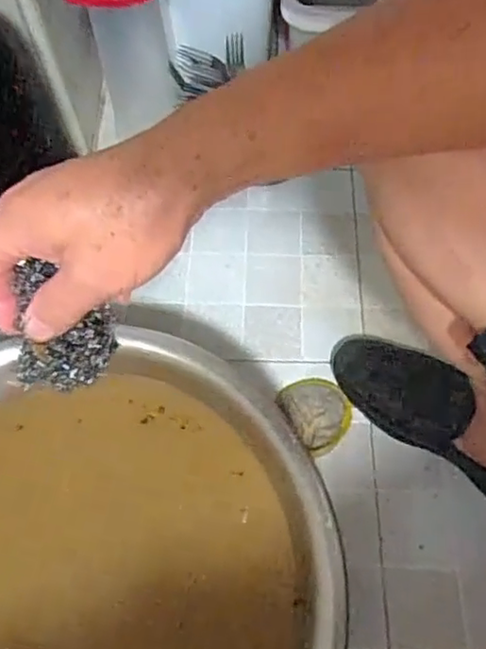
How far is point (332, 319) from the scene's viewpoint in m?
0.800

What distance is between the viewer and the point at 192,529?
610 millimetres

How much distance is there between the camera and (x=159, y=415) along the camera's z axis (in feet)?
2.113

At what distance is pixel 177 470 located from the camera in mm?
629

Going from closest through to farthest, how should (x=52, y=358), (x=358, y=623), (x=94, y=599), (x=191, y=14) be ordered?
(x=52, y=358)
(x=94, y=599)
(x=358, y=623)
(x=191, y=14)

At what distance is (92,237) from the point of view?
285mm

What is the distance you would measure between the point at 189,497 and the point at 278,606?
125mm

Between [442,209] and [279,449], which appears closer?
[442,209]

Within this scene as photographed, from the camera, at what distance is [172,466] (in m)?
0.632

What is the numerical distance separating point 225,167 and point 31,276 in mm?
124

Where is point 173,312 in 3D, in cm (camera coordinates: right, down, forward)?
(-8.9, -1.6, 79.3)

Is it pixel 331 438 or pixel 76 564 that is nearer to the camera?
pixel 76 564

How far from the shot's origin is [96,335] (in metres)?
0.344

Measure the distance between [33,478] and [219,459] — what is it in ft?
0.599

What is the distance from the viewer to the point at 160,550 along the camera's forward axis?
1.990ft

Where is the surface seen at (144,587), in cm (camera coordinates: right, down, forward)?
(-9.0, 23.9, 59.4)

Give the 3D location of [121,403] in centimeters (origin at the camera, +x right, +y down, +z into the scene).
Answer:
(-12.5, 8.0, 64.7)

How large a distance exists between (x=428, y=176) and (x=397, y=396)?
36.2 cm

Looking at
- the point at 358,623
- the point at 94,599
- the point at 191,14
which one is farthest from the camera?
the point at 191,14

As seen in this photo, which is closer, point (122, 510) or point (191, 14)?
point (122, 510)

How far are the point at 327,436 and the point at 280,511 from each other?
0.482 feet

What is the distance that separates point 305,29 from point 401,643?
2.424 ft

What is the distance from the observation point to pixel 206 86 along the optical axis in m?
0.786
